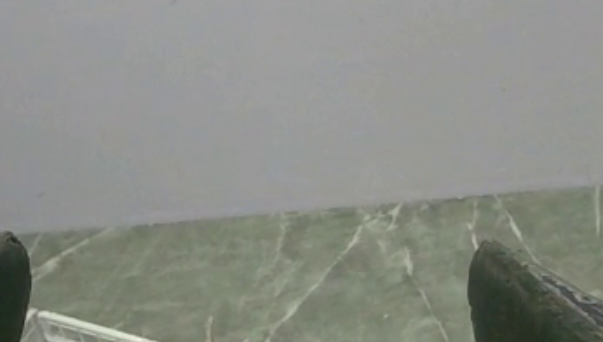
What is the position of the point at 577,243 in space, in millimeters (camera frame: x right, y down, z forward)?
(230, 60, 634)

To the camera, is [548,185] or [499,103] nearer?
[499,103]

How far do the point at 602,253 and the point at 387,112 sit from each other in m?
0.210

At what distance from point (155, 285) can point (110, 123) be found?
0.470ft

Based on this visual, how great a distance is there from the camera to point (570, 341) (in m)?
0.100

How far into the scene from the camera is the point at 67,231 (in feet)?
2.288

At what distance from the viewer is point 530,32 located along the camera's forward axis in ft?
1.975

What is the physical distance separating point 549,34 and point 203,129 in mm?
295

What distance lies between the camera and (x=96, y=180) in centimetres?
67.4

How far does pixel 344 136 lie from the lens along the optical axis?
0.654m

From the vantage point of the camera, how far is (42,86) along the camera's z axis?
0.616 m

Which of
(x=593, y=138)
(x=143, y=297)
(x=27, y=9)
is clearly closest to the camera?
(x=27, y=9)

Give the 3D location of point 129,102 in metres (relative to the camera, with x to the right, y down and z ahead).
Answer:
(-0.145, -0.058, 0.627)

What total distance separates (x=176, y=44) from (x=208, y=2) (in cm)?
4.5

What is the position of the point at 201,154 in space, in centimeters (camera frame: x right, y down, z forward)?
(-8.9, -1.5, 66.1)

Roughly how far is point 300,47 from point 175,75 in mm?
105

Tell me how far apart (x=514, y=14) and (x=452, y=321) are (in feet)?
0.799

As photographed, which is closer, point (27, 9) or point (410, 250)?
point (27, 9)

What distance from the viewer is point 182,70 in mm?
613

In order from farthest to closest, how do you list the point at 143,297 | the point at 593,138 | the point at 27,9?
the point at 593,138
the point at 143,297
the point at 27,9

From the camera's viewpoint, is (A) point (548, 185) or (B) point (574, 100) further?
(A) point (548, 185)

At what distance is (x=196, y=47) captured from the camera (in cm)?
60.1

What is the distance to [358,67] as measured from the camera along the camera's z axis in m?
0.615
